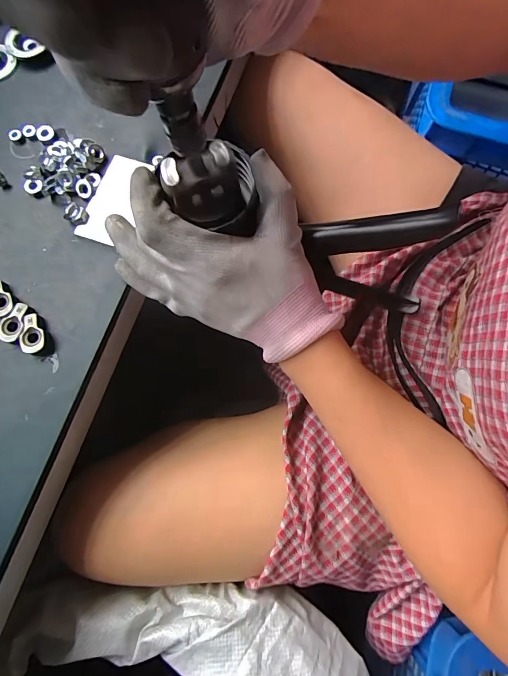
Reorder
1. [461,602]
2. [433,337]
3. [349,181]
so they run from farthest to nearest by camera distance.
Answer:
1. [349,181]
2. [433,337]
3. [461,602]

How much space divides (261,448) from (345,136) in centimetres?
31.9

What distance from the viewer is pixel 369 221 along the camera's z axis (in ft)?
0.730

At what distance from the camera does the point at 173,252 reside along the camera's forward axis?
210 millimetres

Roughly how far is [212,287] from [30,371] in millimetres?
146

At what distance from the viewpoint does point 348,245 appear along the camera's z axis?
234 mm

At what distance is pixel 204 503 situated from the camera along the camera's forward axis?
0.301 metres

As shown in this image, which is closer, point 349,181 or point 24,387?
point 24,387

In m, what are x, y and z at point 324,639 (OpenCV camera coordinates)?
(0.058, 0.248, 0.300)

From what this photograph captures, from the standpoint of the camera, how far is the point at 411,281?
316 mm

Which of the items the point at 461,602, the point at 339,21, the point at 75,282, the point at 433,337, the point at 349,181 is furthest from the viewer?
the point at 349,181

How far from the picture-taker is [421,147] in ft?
1.275

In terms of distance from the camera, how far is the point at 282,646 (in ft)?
0.937

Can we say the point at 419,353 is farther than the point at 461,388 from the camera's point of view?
Yes

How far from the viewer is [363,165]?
388 mm

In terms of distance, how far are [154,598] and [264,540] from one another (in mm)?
104

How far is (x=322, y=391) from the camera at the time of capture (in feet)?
0.800

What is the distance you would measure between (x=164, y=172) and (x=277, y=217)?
0.069 meters

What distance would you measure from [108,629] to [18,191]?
35.2cm

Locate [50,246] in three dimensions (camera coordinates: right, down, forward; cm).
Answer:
(-15.5, -7.0, 27.8)

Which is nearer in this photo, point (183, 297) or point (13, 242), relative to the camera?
point (183, 297)

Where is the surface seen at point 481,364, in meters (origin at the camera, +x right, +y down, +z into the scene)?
(0.127, 0.015, 0.203)
